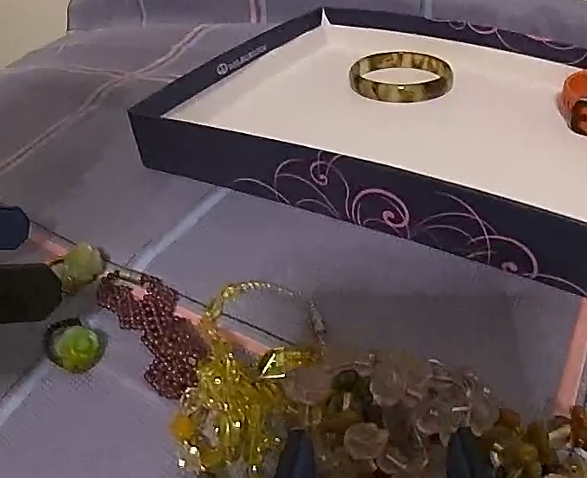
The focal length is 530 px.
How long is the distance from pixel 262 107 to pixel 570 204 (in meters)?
0.180

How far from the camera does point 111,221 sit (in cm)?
23.7

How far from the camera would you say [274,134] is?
27.9 cm

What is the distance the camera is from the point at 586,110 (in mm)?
239

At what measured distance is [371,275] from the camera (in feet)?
0.615

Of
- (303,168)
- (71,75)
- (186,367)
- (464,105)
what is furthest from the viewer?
(71,75)

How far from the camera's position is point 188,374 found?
0.530ft

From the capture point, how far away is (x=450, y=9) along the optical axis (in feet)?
1.253

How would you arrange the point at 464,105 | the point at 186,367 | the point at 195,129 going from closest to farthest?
the point at 186,367 → the point at 195,129 → the point at 464,105

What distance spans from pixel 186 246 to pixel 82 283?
1.80 inches

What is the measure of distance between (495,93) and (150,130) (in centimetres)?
19.3

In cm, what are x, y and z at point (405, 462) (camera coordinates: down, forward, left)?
(5.1, 11.2, -2.5)

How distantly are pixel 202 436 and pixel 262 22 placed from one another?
43.4 cm

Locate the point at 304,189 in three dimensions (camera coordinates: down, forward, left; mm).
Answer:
(-20, 216, -4)

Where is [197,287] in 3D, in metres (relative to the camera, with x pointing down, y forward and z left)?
(0.017, 0.195, 0.036)

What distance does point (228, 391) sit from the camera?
14.1cm

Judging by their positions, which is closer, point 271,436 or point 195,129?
point 271,436

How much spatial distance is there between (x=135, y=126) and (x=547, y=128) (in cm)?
21.3

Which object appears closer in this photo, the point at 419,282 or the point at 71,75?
the point at 419,282

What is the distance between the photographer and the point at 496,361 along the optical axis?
0.492 feet

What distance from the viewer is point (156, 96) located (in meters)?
0.270

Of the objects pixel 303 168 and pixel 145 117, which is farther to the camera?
pixel 145 117

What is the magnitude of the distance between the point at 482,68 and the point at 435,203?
0.587ft
